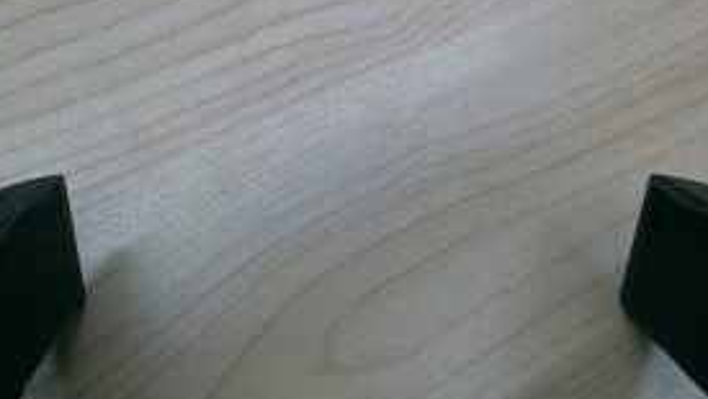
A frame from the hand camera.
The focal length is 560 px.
From where the picture was taken, point column 96, row 235 is about 94 mm away.
Seen from the camera, point column 402, row 312 lies at a depth of 93 mm.
The direct distance between point column 96, row 235 and point column 45, row 315 works out to 25 mm.
The picture puts point column 45, row 315 at a depth of 71 mm.
Measured from the camera, point column 475, row 299 is 95 mm away.
The scene depth at point column 444, row 397 is 88 mm.
The picture puts point column 117, row 343 at a depth of 87 mm.
The distance from the camera to point column 359, row 148 is 105 mm.
